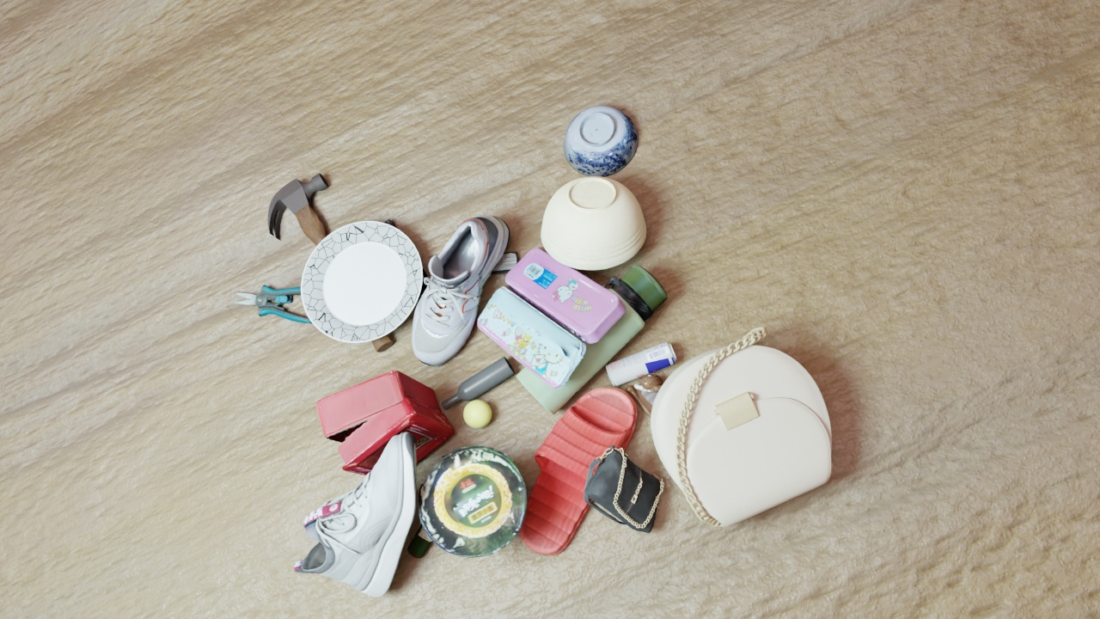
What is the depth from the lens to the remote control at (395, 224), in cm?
120.6
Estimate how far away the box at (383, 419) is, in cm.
107.8
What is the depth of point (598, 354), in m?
1.04
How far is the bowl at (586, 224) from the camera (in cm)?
109.9
